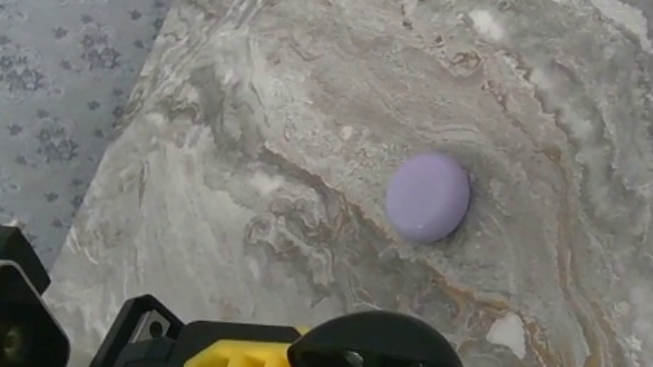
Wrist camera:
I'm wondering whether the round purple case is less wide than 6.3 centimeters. yep
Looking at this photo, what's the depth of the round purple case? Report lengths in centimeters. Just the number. 31.8
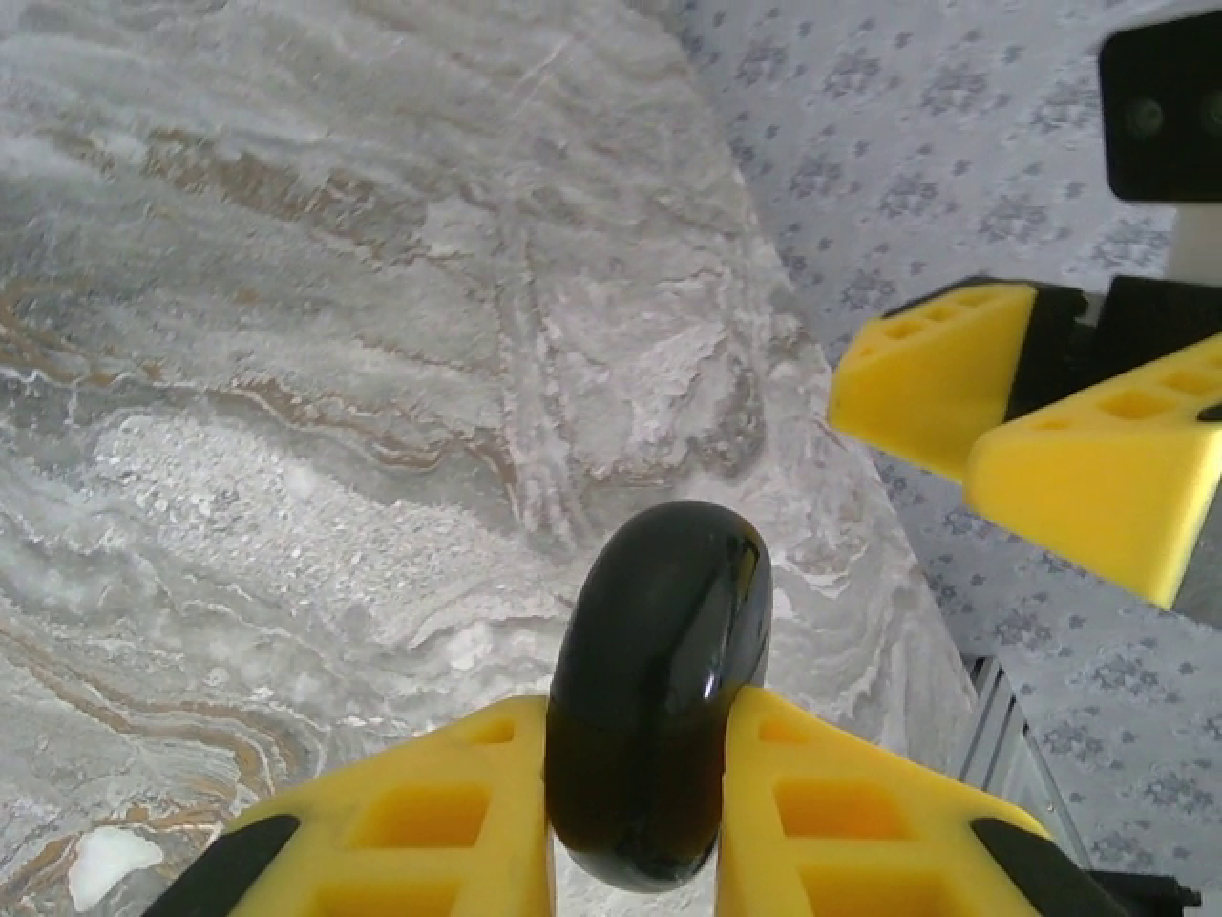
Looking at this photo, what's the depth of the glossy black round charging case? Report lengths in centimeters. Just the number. 7.7
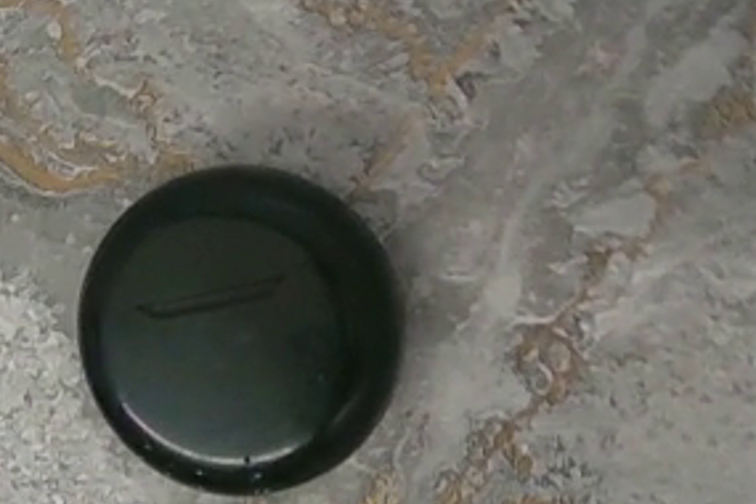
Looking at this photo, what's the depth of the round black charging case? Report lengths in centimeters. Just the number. 14.8
